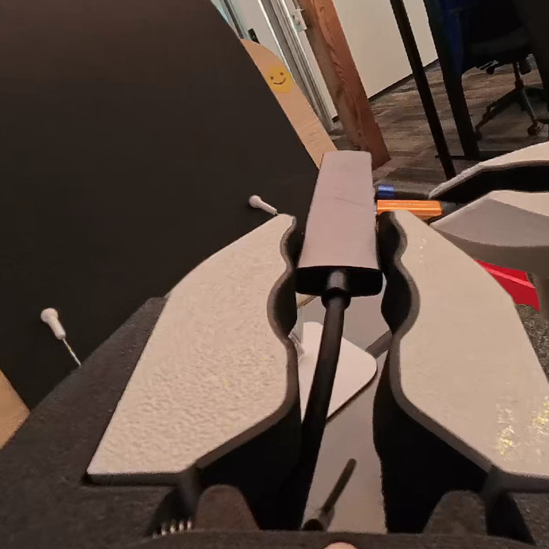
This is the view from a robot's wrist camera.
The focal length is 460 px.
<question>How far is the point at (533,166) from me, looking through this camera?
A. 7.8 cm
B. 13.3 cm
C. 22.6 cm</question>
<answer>B</answer>
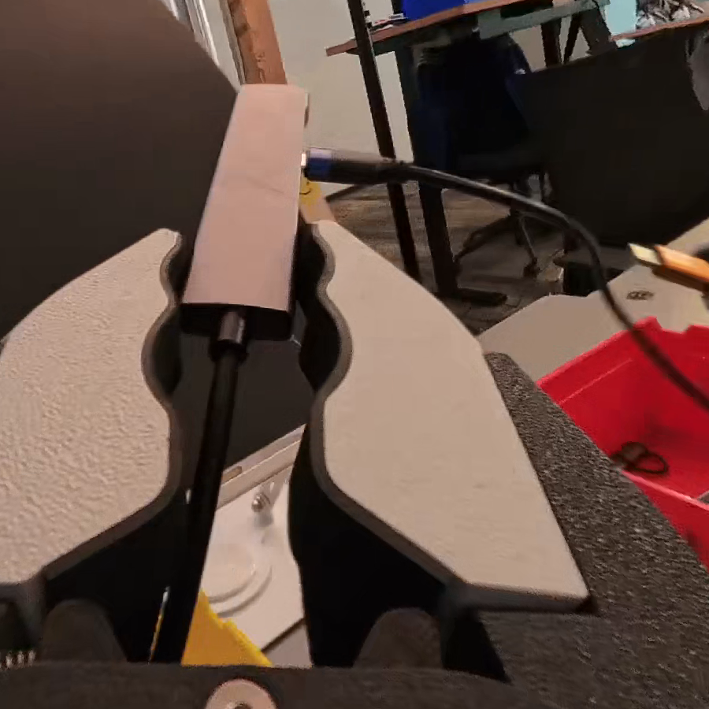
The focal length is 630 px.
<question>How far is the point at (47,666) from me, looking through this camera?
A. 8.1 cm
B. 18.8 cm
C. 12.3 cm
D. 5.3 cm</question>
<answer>D</answer>
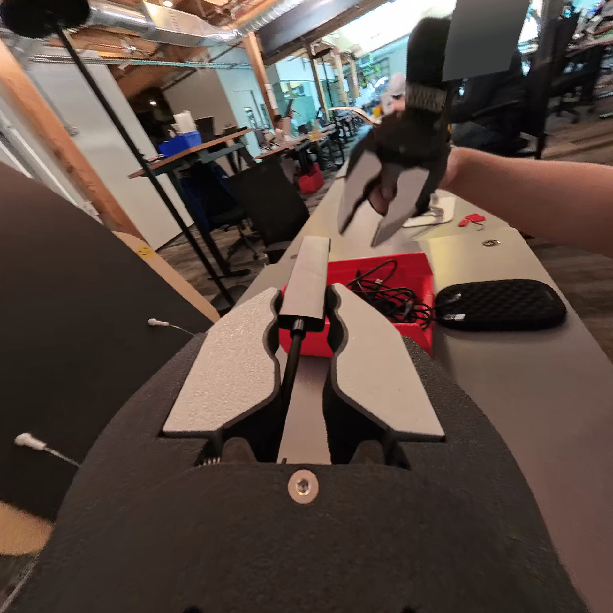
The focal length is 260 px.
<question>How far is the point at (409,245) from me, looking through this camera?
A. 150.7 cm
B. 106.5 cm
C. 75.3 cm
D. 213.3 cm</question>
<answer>C</answer>
